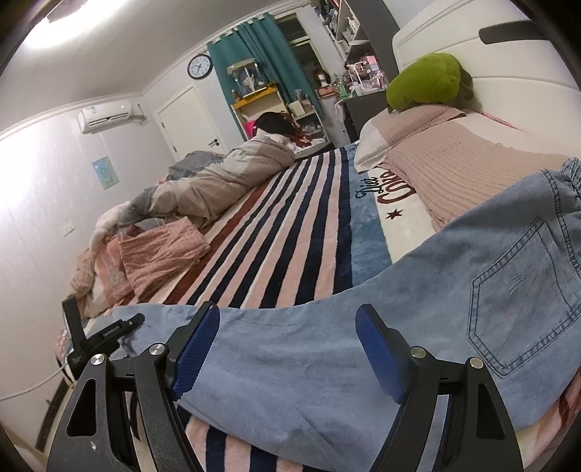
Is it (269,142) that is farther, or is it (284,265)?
(269,142)

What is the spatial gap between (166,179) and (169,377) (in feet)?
3.954

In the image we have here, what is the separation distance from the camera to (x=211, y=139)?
2985mm

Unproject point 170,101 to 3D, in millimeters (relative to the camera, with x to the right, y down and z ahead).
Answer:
(-1817, -2315, 2635)

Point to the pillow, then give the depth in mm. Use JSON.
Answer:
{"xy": [446, 149], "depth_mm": 390}

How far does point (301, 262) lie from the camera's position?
436 millimetres

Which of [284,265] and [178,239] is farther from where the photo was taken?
[178,239]

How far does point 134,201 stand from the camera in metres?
0.784

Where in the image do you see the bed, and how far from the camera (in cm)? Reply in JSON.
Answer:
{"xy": [290, 232], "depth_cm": 56.6}

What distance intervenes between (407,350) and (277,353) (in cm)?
21.3

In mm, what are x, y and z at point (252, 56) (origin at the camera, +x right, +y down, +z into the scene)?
(-425, -2484, 2096)

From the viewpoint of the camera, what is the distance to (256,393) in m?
0.209

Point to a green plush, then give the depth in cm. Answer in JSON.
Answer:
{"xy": [425, 82], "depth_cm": 46.9}

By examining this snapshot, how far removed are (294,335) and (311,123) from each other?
279.2 cm

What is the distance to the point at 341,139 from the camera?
266.7 centimetres

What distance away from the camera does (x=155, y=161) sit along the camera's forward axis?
2828 mm

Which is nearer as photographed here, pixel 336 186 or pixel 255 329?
pixel 255 329

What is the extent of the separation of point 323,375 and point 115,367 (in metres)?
0.206

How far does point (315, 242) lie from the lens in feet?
1.567

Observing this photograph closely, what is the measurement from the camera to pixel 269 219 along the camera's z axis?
0.702m
